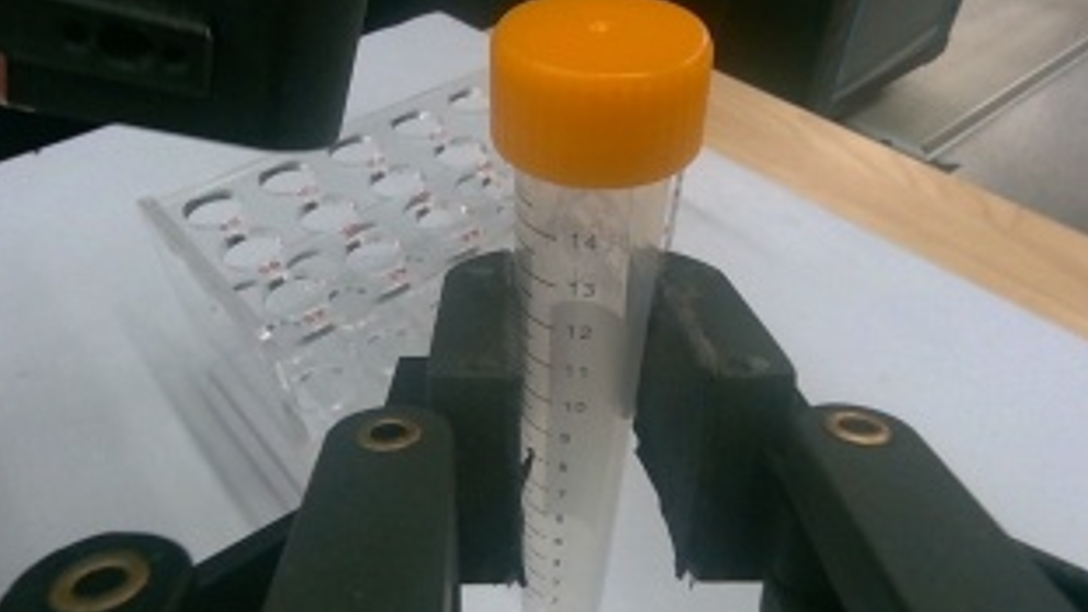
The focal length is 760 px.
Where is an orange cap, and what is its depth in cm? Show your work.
Position in the image: (599, 54)
Edges: (491, 89), (708, 89)
Span in pixels = 708 - 491 = 217 px
Physical span ≈ 1.8 cm
Distance from the camera = focal length × physical span / span in pixels = 760 × 1.8 / 217 = 6.3 cm
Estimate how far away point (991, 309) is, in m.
0.289
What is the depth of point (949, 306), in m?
0.291
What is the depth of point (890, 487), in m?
0.063
